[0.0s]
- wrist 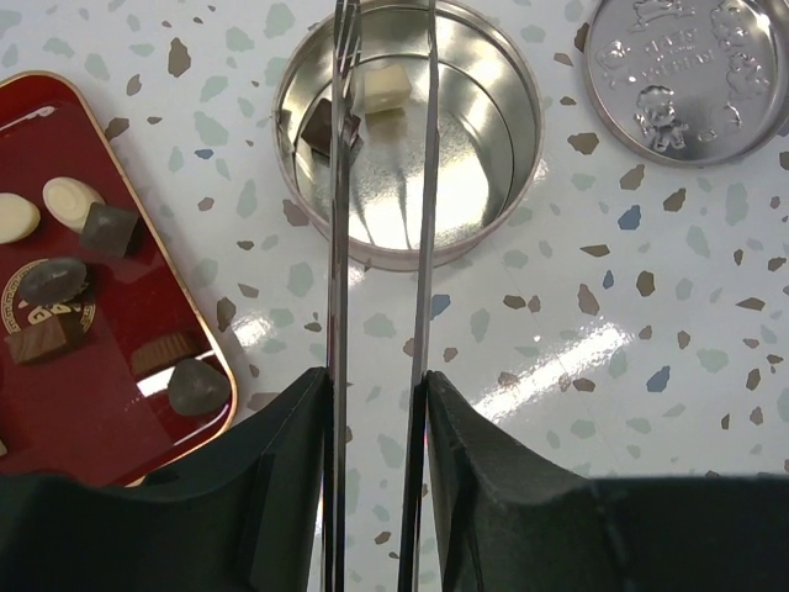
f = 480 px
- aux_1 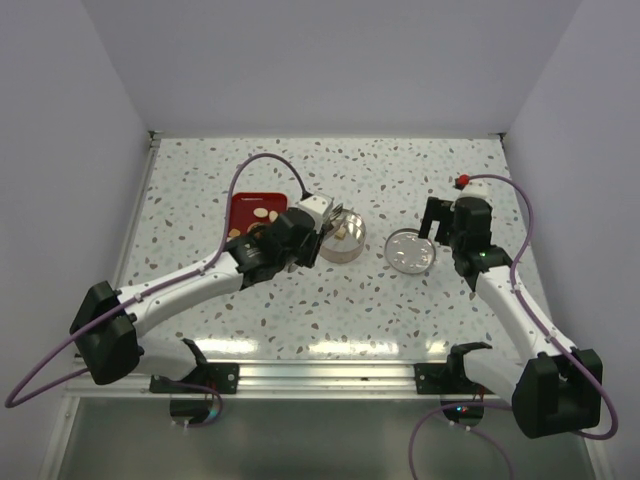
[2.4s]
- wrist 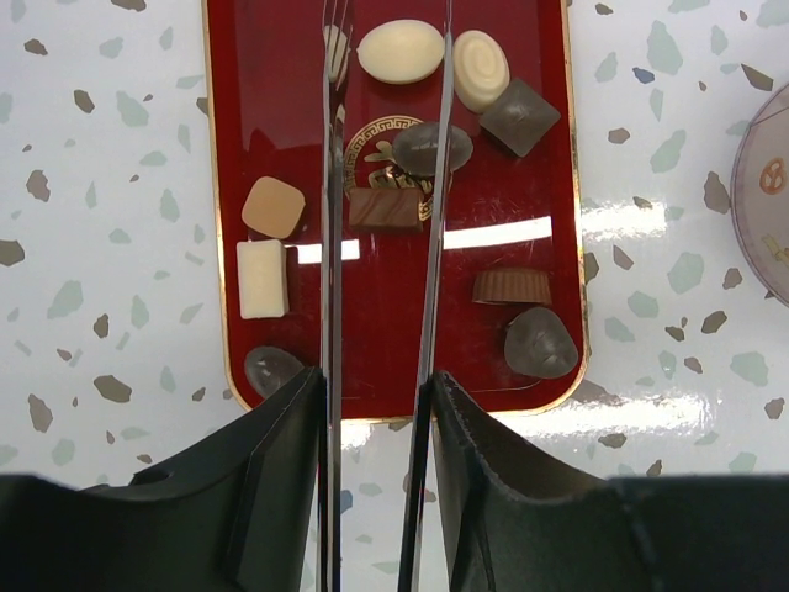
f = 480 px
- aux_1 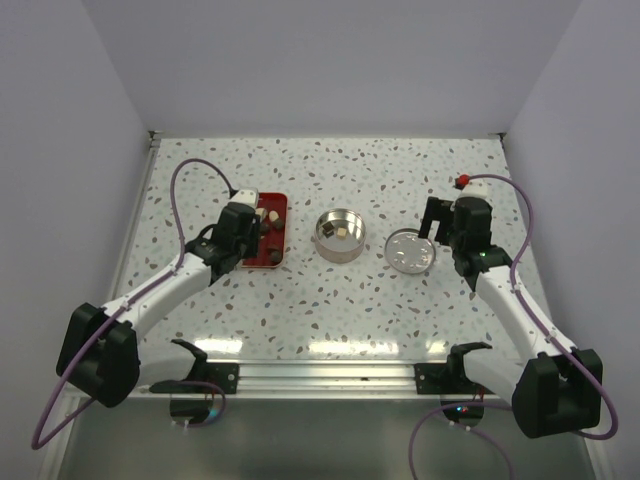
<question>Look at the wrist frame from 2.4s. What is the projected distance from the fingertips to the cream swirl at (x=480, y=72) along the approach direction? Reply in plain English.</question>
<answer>14.4 centimeters forward.</answer>
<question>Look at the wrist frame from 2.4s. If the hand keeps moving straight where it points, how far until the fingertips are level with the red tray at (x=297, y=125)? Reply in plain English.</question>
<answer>It's 14.5 centimeters.</answer>
